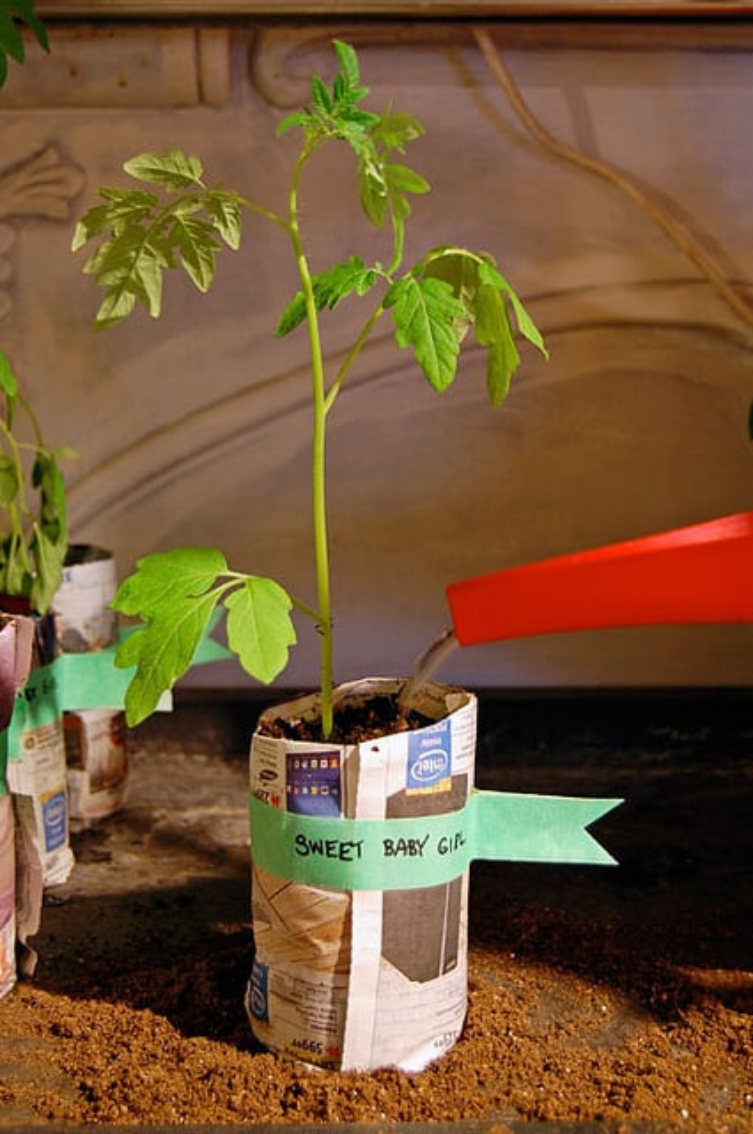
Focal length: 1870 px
**I want to know how far the main stem @ (316, 479) is from the camera.**
652 mm

**Report the depth value at the newspaper pot @ (364, 934).**
636 mm

**depth of the green leaf @ (165, 621)**
615 mm

**How far apart, point to point, are the newspaper pot @ (364, 934) and the green leaf @ (165, 621)?**
127 mm

**depth of pixel (348, 971)**
635 mm

**Estimate depth: pixel (365, 840).**
632 mm

**In this picture, how far from the camera is pixel (392, 872)?**
635 mm

